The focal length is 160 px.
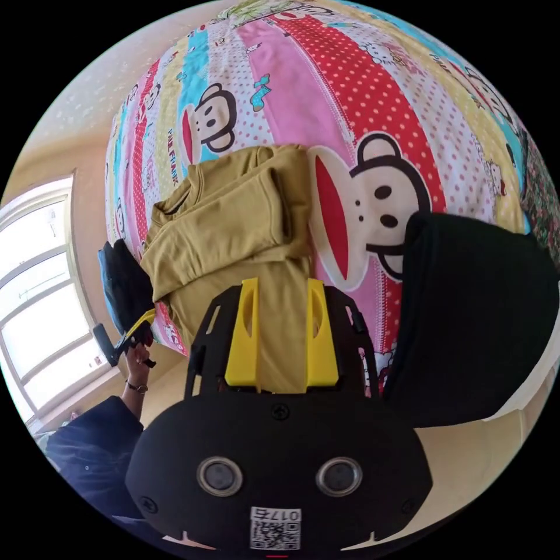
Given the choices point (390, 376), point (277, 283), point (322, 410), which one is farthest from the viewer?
point (277, 283)

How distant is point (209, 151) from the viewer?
0.707ft

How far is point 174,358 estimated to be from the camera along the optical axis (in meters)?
1.28

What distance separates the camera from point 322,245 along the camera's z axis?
19.9cm

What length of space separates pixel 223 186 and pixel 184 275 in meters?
0.19

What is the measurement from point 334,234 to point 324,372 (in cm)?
16.8

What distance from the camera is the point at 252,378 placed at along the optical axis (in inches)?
2.35

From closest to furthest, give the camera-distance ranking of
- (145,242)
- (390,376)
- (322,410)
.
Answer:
(322,410) → (390,376) → (145,242)

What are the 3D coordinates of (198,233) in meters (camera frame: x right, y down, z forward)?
(-0.137, -0.089, 0.247)

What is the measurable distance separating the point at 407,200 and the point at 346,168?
81 millimetres

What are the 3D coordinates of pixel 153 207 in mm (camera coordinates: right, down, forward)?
(-292, -180, 282)

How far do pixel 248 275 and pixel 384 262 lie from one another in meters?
0.19

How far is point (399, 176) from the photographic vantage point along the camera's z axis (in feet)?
0.43

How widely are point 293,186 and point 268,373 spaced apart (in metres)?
0.32

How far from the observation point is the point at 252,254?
0.22m

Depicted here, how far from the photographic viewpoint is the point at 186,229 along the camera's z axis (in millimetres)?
254

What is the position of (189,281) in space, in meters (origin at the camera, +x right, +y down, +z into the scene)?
(-0.190, -0.010, 0.313)

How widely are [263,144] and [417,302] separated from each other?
0.27 metres

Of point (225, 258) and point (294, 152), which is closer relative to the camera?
point (294, 152)

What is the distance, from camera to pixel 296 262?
0.22 metres

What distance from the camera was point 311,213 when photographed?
0.631ft

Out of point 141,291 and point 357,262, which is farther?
point 141,291

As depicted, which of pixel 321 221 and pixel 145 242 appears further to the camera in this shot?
pixel 145 242
